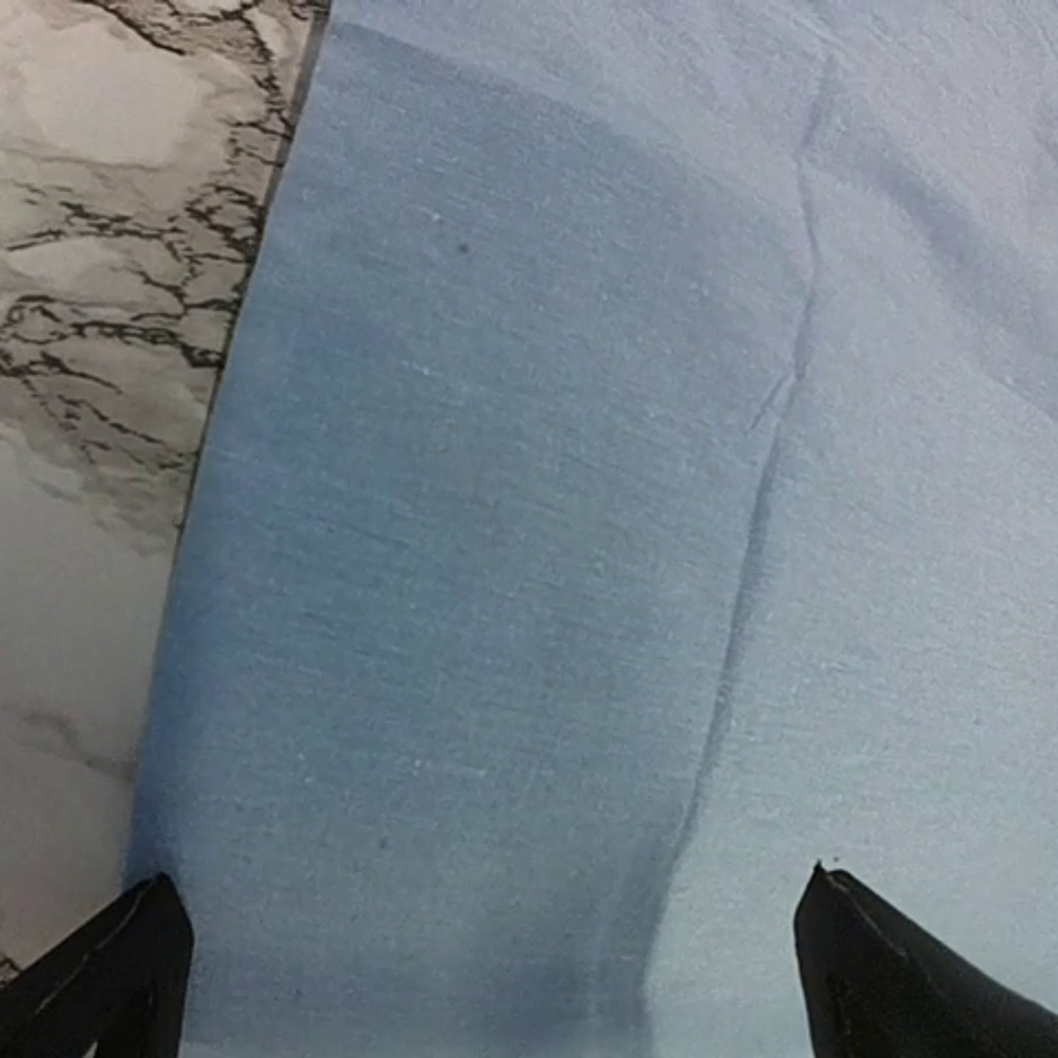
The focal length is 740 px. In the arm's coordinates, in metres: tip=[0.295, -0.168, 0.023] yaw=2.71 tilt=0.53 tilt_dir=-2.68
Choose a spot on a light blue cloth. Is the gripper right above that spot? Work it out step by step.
Light blue cloth: pixel (684, 505)
Spot straight below the gripper: (455, 878)
Gap right in the image: about 0.041 m
Gap up in the image: about 0.057 m
Image right, in the arm's axes = (cos(yaw), sin(yaw)) = (cos(2.71), sin(2.71)) = (-0.908, 0.418)
Image up, in the arm's axes = (-sin(yaw), cos(yaw)) = (-0.418, -0.908)
Move = gap right * image right + gap up * image up = 0.041 * (-0.908, 0.418) + 0.057 * (-0.418, -0.908) = (-0.061, -0.035) m
Target = tip + move = (0.295, -0.168) + (-0.061, -0.035) = (0.234, -0.203) m
Length of the move = sqrt((-0.061)^2 + (-0.035)^2) = 0.070 m
Lined up (within 0.02 m)? 0.070 >= 0.02, so no
